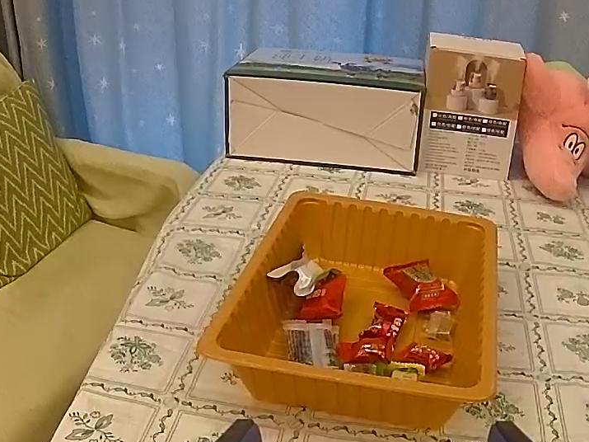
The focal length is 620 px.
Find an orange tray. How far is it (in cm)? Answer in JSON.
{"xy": [391, 220], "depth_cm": 63.5}
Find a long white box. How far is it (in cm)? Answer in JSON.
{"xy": [321, 121], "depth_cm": 82.6}
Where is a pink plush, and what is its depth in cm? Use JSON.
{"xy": [556, 134], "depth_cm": 83.5}
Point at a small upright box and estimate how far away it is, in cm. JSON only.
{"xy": [474, 105], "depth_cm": 81.9}
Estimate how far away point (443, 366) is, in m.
0.52
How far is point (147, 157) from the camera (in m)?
1.30
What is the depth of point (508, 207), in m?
0.80
